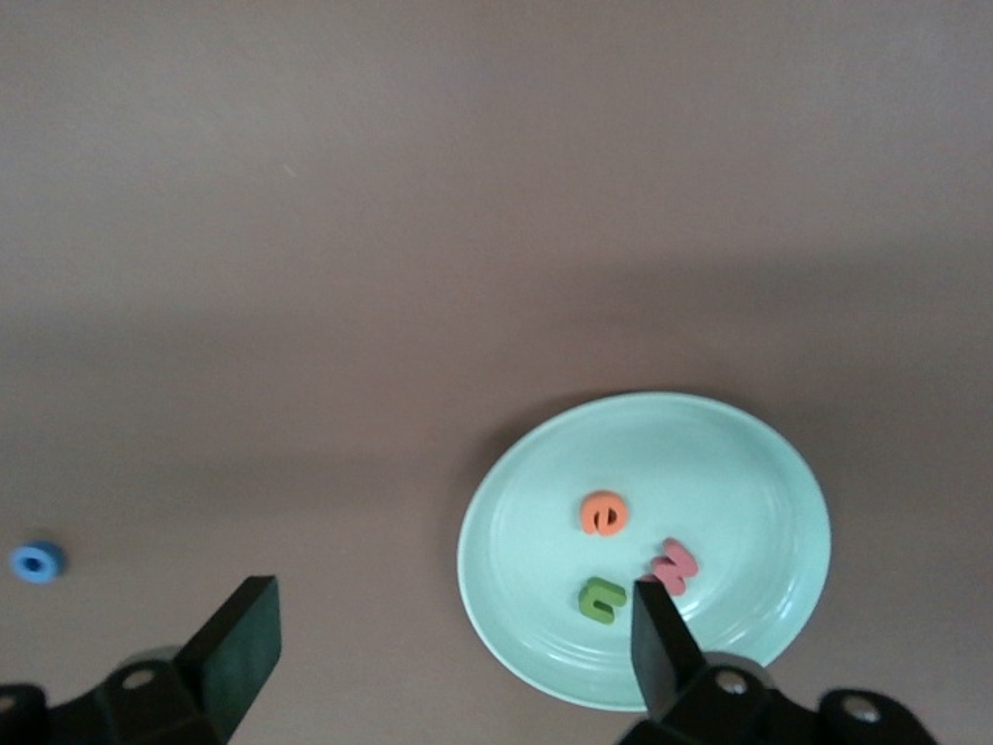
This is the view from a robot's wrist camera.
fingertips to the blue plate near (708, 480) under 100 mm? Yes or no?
No
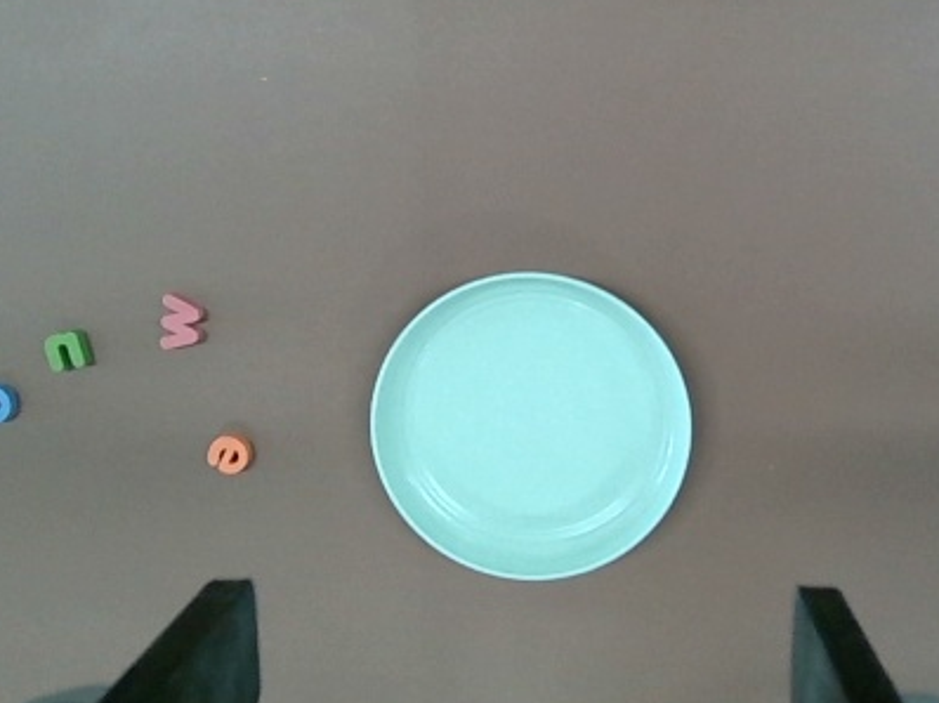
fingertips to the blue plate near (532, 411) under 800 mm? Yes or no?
Yes
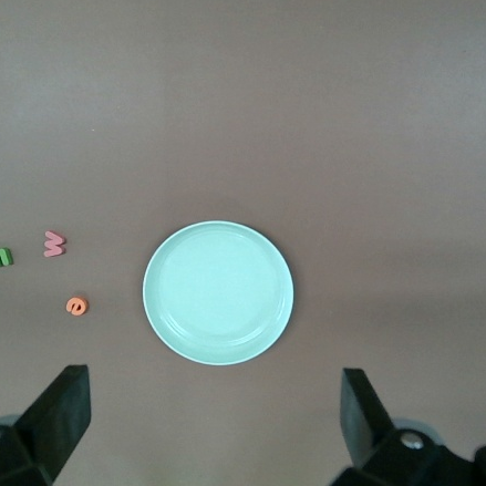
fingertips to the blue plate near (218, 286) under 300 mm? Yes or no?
No
